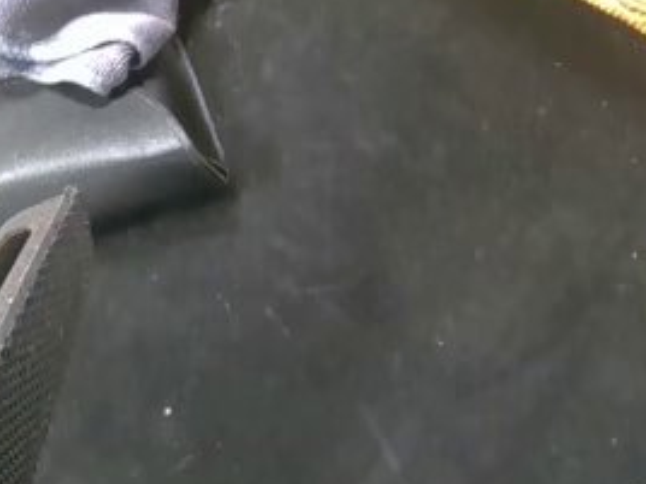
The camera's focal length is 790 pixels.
- How far away from the viewer does the spot at (136, 232) sit? Answer in a sentence.
- It's 32 centimeters away.
- How far away from the viewer does the spot at (222, 20) sit? Answer in a sentence.
- The camera is 33 centimeters from the spot at (222, 20).
- How far is the spot at (386, 56) from where the picture was taken? Answer in a sentence.
- Its depth is about 32 centimeters.
- What's the straight distance from the spot at (623, 403) over to the spot at (222, 20)? Tell me briefly.
- Close to 22 centimeters.
- distance camera the spot at (56, 32)
Answer in a sentence.
- I'd say 30 centimeters.
- Depth to the spot at (623, 403), please. Tell me briefly.
- Looks like 27 centimeters.
